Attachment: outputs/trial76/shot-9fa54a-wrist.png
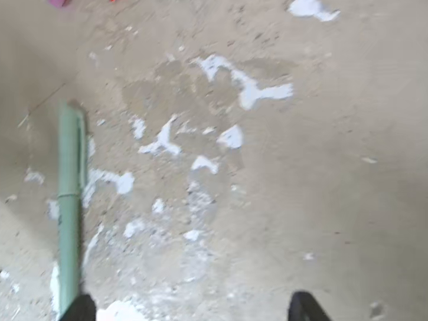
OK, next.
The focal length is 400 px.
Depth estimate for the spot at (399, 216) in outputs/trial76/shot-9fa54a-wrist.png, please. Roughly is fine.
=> 0.22m
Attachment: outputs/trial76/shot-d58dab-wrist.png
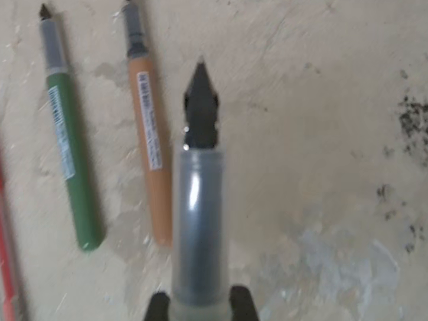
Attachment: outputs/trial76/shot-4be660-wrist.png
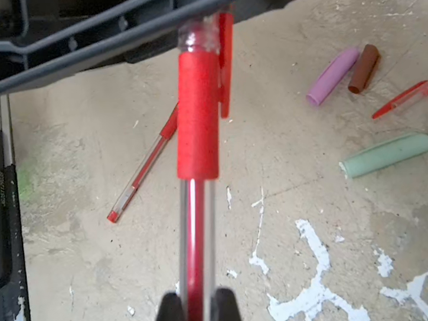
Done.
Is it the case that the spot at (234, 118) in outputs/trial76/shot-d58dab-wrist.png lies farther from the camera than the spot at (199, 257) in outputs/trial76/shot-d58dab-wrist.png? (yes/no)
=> yes
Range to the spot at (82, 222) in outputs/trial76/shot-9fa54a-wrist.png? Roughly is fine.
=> 0.25m
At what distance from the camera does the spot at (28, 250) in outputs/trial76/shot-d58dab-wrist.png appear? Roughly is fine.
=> 0.19m
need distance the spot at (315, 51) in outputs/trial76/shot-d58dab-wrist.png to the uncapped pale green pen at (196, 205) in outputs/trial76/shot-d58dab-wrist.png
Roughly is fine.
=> 0.13m
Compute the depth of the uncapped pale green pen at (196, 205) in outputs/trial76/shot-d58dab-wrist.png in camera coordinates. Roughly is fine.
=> 0.07m
